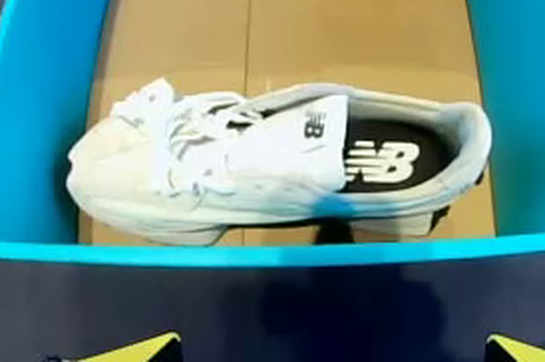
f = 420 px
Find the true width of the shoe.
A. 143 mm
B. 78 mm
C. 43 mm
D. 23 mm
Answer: B
